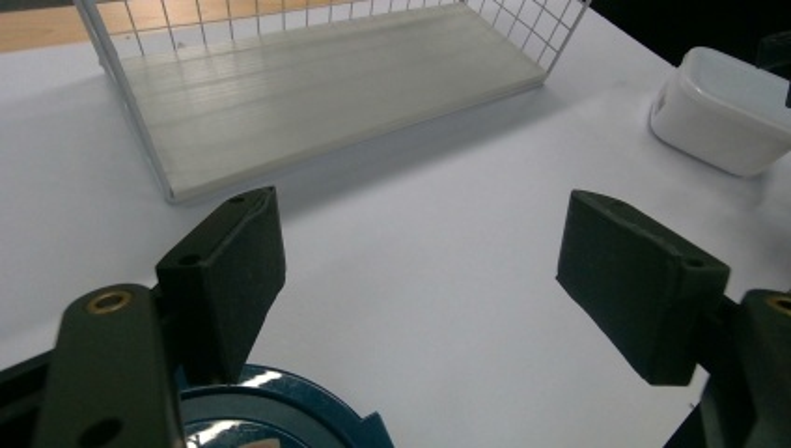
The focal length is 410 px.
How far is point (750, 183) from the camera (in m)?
0.423
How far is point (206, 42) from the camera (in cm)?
36.2
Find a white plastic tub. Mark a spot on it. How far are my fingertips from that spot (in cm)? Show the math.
Where the fingertips would meet: at (413, 206), depth ≈ 10.8 cm
White plastic tub: at (724, 112), depth ≈ 38.2 cm
Forward = object depth - fingertip depth = 38.2 - 10.8 = 27.4 cm
Right of the fingertips ≈ 30.9 cm
Down from the fingertips ≈ -10.1 cm
Straight-line distance = √(forward² + right² + down²) = √(27.4² + 30.9² + (-10.1)²) = 42.5 cm
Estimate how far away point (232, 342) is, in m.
0.078
